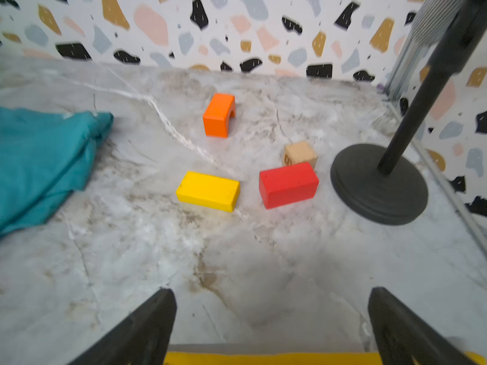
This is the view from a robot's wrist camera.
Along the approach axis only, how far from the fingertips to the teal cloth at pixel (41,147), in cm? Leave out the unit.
15
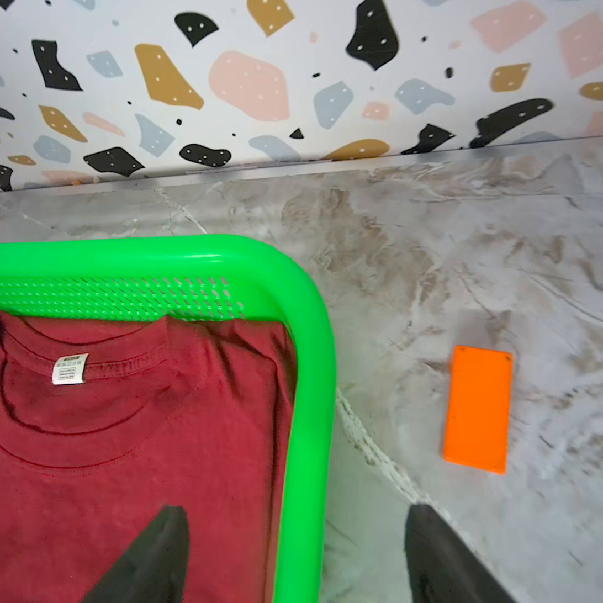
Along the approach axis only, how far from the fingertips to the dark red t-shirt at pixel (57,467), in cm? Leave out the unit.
11
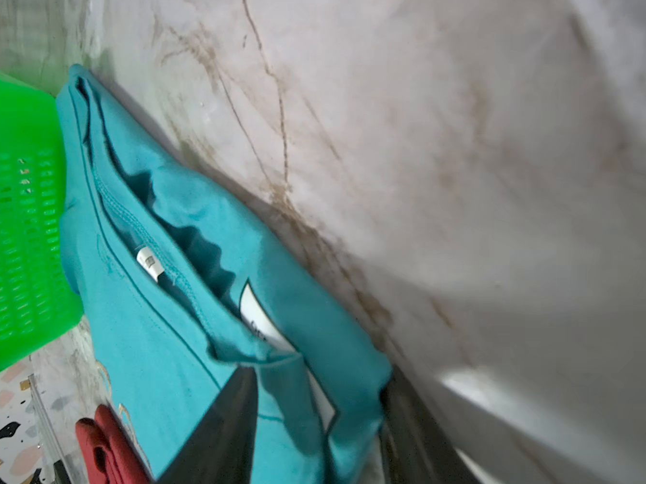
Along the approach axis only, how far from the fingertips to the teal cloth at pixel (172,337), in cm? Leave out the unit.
4
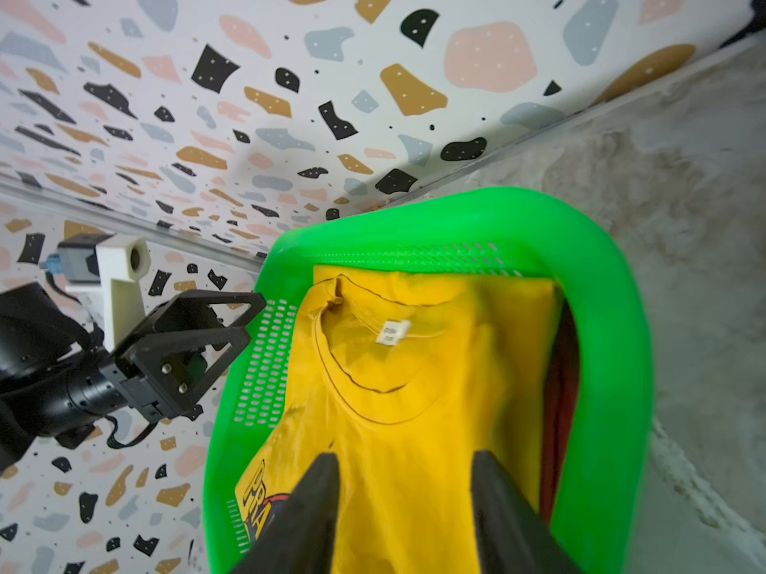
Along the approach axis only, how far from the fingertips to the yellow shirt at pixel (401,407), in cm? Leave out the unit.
8
